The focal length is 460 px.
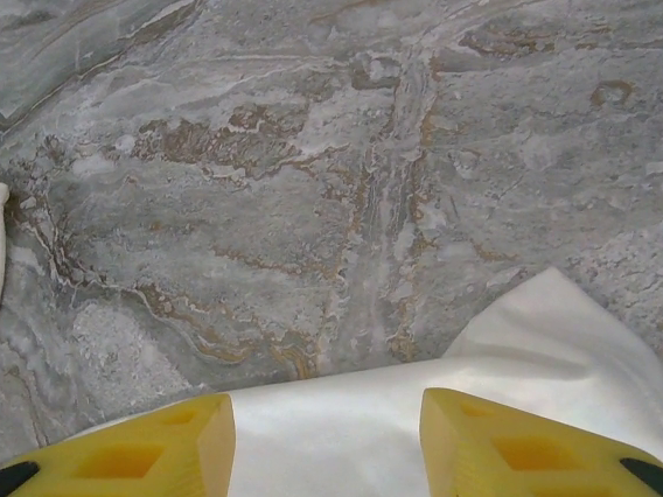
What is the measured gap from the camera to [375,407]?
19.8cm

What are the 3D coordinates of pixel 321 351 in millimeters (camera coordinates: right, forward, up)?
(-5, 213, -48)

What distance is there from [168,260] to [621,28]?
0.24 metres

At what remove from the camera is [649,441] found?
0.16 metres

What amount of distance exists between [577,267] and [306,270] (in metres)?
0.12

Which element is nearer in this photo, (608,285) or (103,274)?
(608,285)

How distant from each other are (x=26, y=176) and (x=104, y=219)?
3.65 inches

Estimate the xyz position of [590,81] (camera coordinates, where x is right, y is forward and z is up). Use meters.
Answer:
(0.108, 0.189, 0.070)

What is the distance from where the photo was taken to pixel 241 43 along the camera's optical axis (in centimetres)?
26.6

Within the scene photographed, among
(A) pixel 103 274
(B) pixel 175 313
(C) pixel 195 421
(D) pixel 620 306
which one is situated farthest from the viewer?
(A) pixel 103 274

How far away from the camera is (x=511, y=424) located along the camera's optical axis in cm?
7.5

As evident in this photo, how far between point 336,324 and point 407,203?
0.213 ft

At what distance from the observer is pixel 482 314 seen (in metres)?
0.19

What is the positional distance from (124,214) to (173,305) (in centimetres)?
7.1

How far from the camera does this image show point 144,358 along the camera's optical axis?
25.2 cm

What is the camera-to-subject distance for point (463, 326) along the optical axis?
191 millimetres

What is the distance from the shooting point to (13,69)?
1.155 feet

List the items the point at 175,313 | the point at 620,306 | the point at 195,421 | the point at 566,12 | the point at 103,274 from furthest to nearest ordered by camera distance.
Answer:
1. the point at 103,274
2. the point at 175,313
3. the point at 566,12
4. the point at 620,306
5. the point at 195,421

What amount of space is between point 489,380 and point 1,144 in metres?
0.38

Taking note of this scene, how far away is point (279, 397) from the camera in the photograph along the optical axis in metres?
0.22

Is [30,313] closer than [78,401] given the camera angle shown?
No

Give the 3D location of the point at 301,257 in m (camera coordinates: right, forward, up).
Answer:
(-0.015, 0.226, -0.004)

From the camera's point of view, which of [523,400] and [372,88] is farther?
[372,88]
